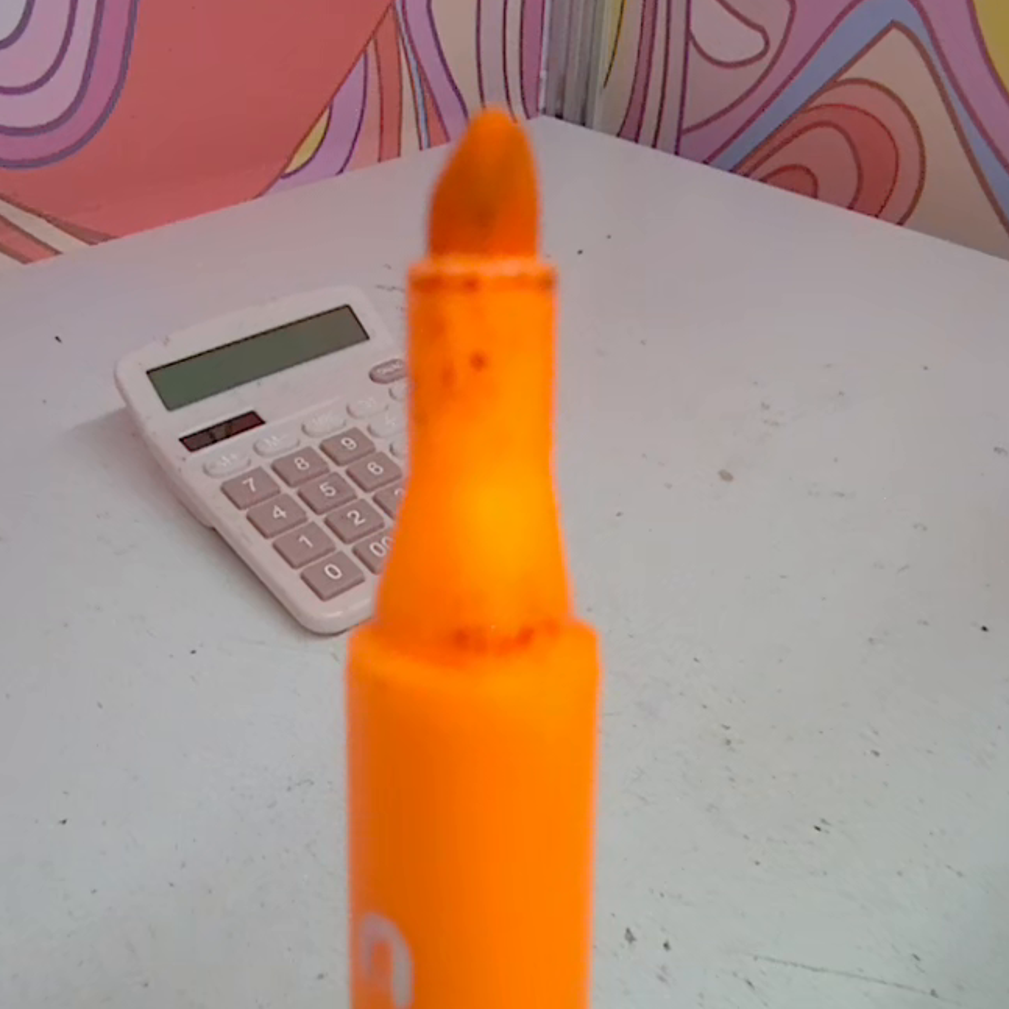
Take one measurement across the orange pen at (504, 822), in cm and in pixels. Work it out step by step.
Physical size ≈ 1.3 cm
Edges: (351, 822), (591, 822)
Size in pixels = 591 - 351 = 240 px
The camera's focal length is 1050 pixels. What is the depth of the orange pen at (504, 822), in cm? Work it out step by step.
Depth = focal length * physical size / size in pixels = 1050 * 1.3 / 240 = 5.7 cm
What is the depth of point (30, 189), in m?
0.60
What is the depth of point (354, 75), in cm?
72.3
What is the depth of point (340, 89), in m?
0.72
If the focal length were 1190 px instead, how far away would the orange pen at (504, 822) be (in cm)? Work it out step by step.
Depth = focal length * physical size / size in pixels = 1190 * 1.3 / 240 = 6.4 cm
